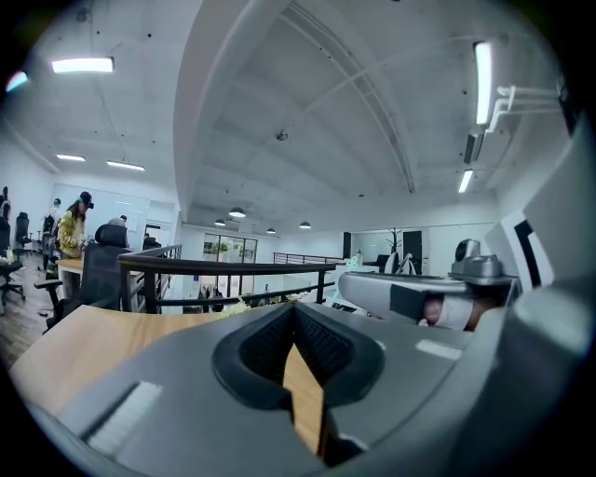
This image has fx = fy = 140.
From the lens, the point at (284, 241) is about 739.0 centimetres away.
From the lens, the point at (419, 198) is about 402.5 centimetres away.
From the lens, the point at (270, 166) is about 386.8 centimetres away.
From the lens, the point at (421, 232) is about 508.1 centimetres away.
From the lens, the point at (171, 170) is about 302.2 centimetres away.
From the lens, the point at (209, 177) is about 425.3 centimetres away.
